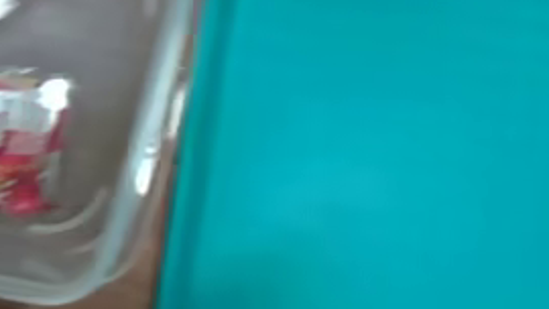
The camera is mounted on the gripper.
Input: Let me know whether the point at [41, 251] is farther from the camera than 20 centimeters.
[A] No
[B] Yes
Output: B
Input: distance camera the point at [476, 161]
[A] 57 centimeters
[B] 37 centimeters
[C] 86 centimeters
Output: B
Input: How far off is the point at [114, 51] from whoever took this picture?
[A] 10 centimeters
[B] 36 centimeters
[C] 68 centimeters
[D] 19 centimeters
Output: B
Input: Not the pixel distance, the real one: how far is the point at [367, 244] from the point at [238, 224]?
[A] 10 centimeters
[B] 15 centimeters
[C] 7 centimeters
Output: C
